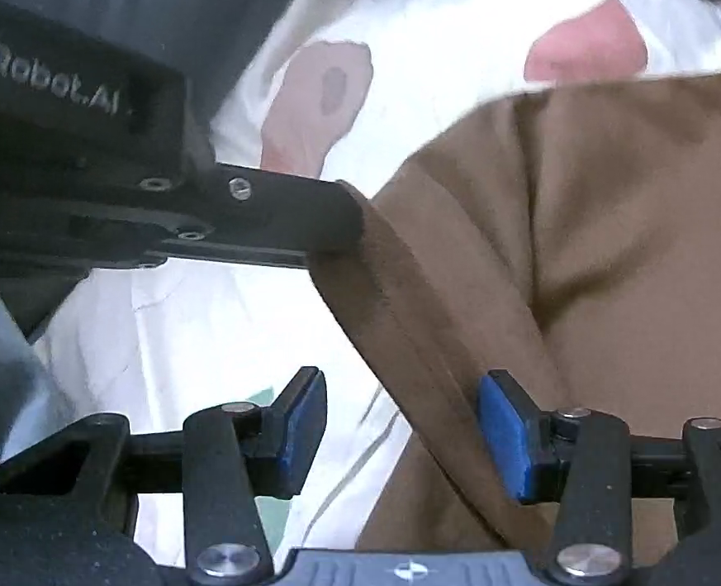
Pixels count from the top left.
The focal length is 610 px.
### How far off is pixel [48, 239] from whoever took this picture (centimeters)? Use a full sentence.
From the lens, pixel [48, 239] is about 12.5 cm away.

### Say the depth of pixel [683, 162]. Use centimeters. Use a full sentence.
The camera is separated from pixel [683, 162] by 27.4 cm.

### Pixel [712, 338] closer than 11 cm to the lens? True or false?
false

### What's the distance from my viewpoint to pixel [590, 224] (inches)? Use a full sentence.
From the viewpoint of this photo, pixel [590, 224] is 10.6 in away.

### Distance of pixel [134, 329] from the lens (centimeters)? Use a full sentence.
The estimated depth of pixel [134, 329] from the camera is 33.7 cm.

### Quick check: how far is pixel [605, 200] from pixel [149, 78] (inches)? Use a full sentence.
The distance from pixel [605, 200] to pixel [149, 78] is 9.2 in.

